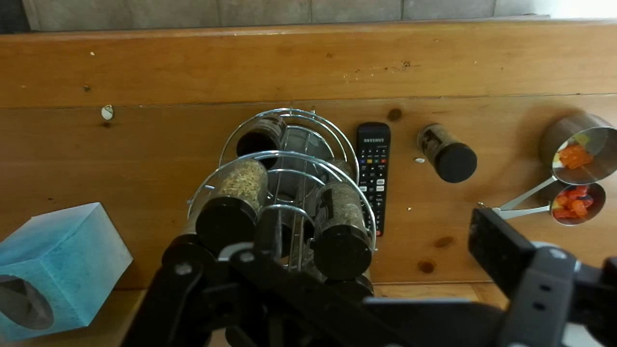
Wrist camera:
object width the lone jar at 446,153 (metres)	0.038
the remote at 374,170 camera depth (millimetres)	464
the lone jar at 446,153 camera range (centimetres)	38.3
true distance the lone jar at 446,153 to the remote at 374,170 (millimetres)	105
